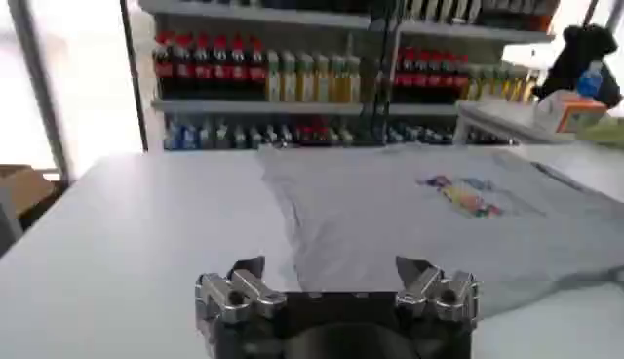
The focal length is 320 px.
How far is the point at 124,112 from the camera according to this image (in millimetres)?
1849

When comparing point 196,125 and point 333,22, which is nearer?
point 333,22

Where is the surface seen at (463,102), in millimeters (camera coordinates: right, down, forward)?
(648, -347, 1377)

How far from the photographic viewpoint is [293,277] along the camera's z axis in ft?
1.101

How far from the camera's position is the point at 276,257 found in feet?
1.194

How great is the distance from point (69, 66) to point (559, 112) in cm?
222.3

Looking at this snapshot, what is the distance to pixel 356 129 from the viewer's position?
1586 mm

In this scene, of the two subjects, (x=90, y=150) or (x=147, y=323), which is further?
(x=90, y=150)

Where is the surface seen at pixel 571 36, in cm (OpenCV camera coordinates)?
(110.7, -62.8, 136.6)

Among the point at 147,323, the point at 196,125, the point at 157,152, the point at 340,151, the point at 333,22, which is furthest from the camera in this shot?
the point at 196,125

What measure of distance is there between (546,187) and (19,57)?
7.495ft

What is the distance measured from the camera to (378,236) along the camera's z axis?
412mm

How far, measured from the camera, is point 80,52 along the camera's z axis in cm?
168.1

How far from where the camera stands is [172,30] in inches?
57.74

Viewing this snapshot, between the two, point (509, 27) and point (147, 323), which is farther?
point (509, 27)

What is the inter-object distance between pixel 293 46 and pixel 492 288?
5.060ft

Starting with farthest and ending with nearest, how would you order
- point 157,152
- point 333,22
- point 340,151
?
point 333,22
point 340,151
point 157,152

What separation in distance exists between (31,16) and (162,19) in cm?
71.7

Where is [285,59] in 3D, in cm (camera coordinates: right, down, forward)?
(-11.6, -51.7, 134.4)

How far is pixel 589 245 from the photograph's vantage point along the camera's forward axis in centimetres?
42.9

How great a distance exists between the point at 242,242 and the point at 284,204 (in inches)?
4.18

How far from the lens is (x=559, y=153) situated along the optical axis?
0.800 meters

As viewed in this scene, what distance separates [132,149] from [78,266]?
6.053ft
